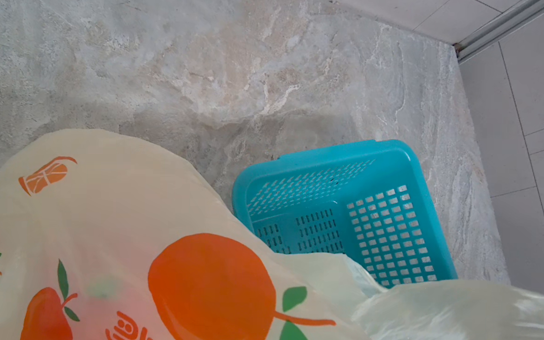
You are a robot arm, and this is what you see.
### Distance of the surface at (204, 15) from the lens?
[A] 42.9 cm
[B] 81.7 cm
[A]

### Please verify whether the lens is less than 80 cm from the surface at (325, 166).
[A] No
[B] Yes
[B]

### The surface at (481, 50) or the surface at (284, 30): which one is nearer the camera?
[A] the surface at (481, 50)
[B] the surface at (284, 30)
[B]

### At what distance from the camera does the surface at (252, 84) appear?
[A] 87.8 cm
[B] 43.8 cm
[B]

